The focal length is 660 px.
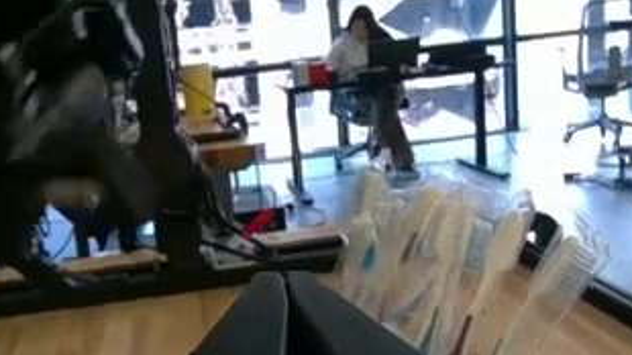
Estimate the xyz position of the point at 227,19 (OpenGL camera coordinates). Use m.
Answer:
(-0.588, 1.028, -4.307)

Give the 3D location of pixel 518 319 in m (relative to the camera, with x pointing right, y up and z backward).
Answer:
(0.090, -0.064, -0.312)

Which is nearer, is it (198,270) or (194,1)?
(198,270)

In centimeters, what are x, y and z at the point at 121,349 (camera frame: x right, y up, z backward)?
(-18.0, -15.9, -59.1)

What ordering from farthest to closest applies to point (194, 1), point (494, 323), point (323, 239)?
point (194, 1) > point (323, 239) > point (494, 323)

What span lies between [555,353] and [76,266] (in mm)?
532

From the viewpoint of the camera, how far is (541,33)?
4509 millimetres

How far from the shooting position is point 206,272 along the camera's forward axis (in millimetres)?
729

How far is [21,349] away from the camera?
23.65 inches

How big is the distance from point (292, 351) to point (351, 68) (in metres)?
3.852

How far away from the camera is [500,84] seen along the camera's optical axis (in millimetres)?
4560

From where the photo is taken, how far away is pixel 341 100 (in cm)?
401.6

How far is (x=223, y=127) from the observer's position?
1.814m

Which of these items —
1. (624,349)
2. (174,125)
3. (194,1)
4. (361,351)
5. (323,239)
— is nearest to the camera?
(361,351)

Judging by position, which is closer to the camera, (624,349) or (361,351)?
(361,351)

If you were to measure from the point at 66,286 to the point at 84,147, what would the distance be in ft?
1.450

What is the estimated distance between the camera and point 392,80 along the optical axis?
12.738 ft

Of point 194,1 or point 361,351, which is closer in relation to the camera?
point 361,351

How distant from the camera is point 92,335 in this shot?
624mm

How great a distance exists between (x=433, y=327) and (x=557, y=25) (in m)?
4.555

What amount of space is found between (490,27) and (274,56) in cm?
142.5

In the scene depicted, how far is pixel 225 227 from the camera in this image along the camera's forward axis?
0.774 m

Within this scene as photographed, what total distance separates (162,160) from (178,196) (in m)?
0.058
